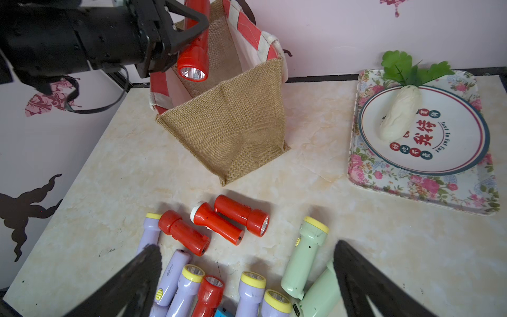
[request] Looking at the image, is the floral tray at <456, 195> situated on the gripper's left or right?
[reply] right
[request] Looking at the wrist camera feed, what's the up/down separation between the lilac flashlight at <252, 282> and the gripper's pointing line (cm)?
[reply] down 23.4
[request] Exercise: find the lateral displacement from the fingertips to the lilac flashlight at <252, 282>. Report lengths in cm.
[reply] right 0.8
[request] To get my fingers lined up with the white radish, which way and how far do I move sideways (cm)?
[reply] right 28.8
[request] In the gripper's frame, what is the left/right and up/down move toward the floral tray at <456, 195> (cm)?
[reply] right 36.9 and down 11.5
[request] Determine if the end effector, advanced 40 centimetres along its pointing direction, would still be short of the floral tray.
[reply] no
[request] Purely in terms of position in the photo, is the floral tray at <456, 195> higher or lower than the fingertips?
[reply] higher
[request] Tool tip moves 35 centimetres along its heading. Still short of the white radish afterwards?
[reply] no
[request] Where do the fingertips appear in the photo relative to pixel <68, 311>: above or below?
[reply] above
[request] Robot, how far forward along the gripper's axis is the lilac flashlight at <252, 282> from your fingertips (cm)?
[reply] 11.7
